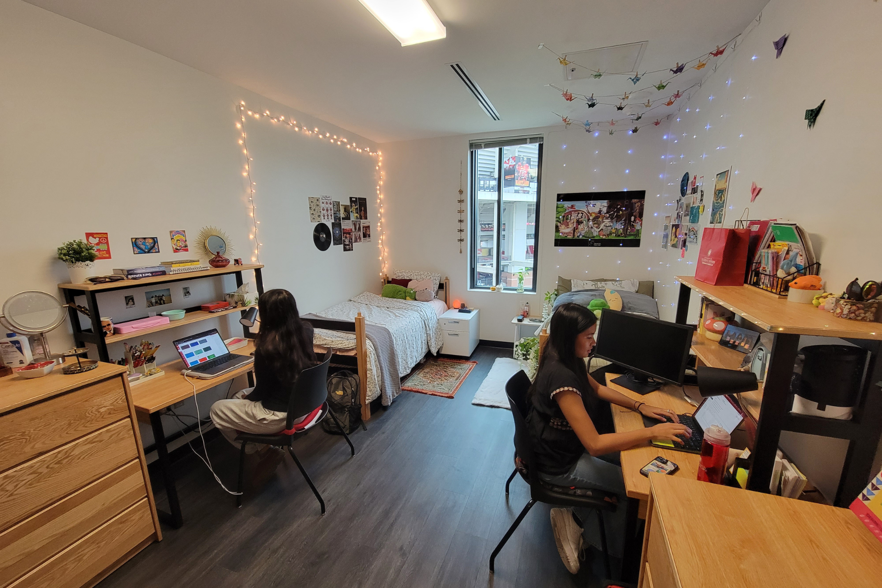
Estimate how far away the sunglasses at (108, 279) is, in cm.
182.1
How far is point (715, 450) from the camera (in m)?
1.06
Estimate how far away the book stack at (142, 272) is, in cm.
198.4
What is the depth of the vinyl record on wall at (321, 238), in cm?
373.2
